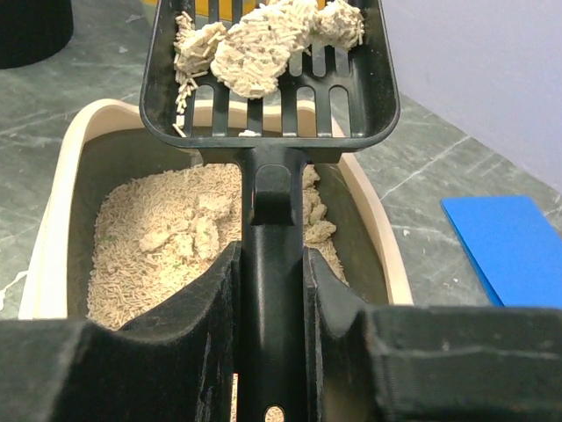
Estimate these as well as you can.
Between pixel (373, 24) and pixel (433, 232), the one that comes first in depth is pixel (373, 24).
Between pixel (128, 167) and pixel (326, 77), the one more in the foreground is pixel (326, 77).
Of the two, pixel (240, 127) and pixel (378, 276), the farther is pixel (378, 276).
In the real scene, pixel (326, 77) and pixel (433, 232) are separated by 34.6 cm, point to point.
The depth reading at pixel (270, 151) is 13.9 cm.
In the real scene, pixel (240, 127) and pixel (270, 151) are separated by 3.2 cm, point to point.
